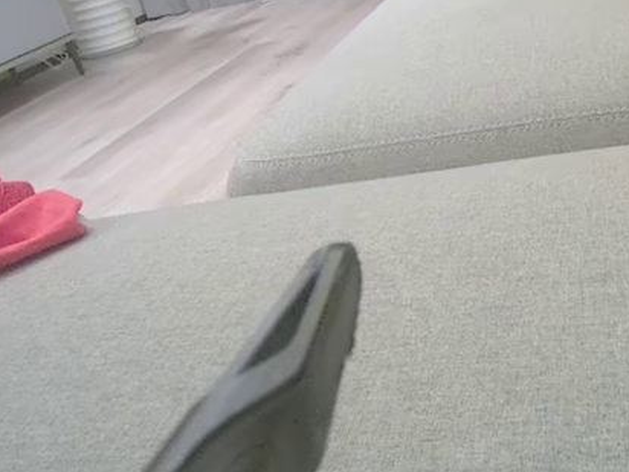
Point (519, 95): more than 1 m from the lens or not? No
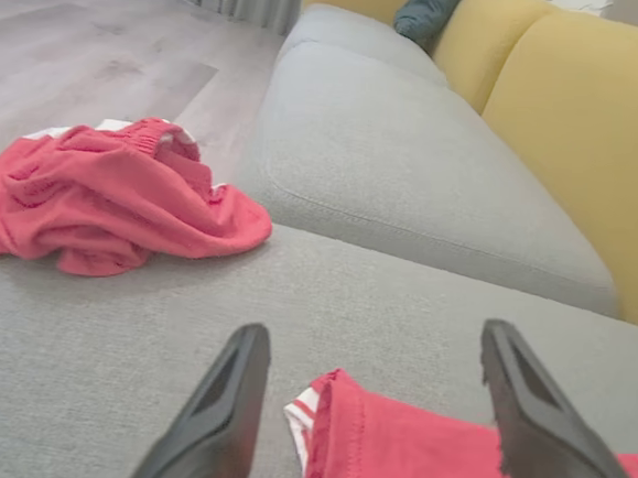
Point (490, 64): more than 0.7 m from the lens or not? Yes
